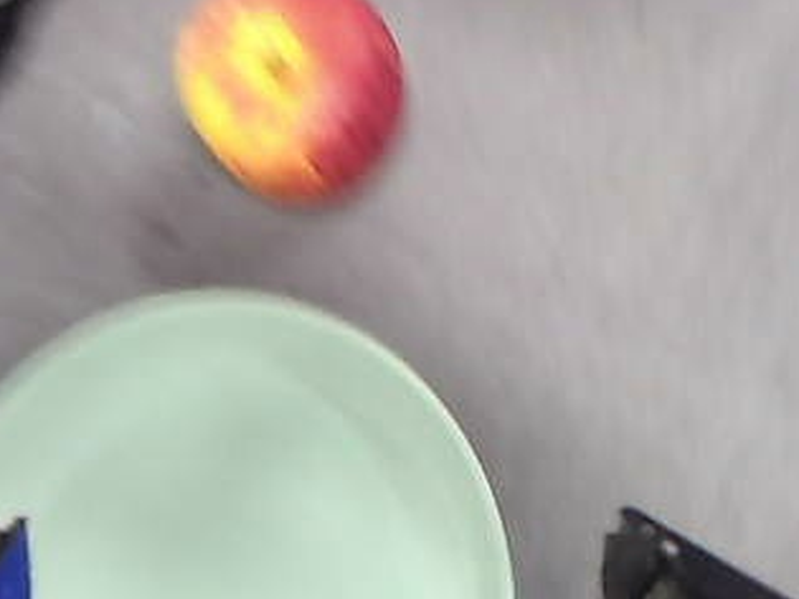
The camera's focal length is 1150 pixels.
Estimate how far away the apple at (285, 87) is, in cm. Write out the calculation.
Actual span ≈ 6.9 cm
Endpoints: (216, 157), (371, 3)
Span in the image = √((371 - 216)² + (157 - 3)²) = 218 px
Depth = focal length × actual span / span in the image = 1150 × 6.9 / 218 = 36.4 cm
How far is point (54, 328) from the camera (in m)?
0.43
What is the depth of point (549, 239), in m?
0.39
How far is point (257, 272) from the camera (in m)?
0.41
